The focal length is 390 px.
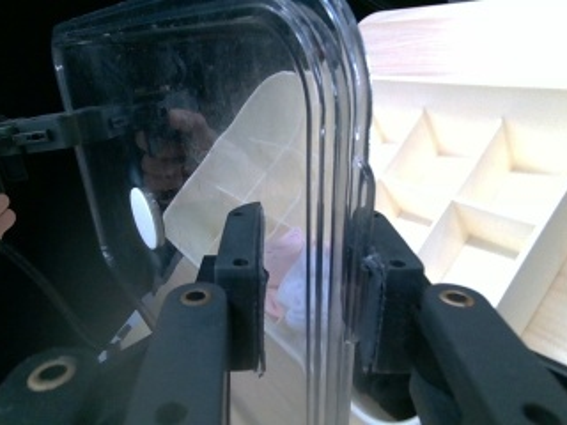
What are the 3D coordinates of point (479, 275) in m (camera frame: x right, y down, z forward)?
(0.124, 0.040, 0.249)

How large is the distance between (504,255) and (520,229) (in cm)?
3.5

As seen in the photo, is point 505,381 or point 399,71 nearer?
point 505,381

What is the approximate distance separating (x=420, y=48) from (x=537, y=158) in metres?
0.202

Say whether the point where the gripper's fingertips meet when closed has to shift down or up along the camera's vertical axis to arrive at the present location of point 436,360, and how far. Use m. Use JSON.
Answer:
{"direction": "down", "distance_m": 0.018}

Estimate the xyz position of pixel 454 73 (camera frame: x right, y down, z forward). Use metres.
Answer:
(0.157, -0.128, 0.357)

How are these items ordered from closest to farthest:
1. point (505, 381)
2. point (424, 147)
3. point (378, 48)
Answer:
point (505, 381) → point (424, 147) → point (378, 48)

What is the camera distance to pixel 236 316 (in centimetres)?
7.7

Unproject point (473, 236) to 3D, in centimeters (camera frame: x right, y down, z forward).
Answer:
(12.6, 1.6, 26.0)

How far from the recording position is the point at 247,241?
8.7 cm

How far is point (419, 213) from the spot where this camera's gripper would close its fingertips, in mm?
201

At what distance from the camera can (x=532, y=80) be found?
30.6 centimetres

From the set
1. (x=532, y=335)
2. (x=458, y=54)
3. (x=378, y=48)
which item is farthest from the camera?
(x=378, y=48)

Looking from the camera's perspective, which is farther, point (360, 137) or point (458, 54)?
point (458, 54)

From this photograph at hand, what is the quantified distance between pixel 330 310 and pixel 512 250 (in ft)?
0.674

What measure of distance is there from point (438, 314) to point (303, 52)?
2.09 inches

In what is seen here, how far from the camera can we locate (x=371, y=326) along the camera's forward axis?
7.8 centimetres

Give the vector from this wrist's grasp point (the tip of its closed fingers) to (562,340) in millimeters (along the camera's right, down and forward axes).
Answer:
(145, 63, 98)

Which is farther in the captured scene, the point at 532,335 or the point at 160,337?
the point at 532,335

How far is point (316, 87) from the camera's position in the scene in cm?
7.4

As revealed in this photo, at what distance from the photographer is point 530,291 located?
0.650 ft

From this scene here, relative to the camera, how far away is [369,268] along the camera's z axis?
0.080 metres

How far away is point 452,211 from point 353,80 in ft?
0.621

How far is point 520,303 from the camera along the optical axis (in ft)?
0.631

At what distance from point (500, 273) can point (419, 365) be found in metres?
0.203

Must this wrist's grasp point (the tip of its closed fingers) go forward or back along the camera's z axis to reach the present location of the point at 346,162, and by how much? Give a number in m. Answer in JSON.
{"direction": "back", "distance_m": 0.034}

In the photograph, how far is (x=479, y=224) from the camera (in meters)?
0.241
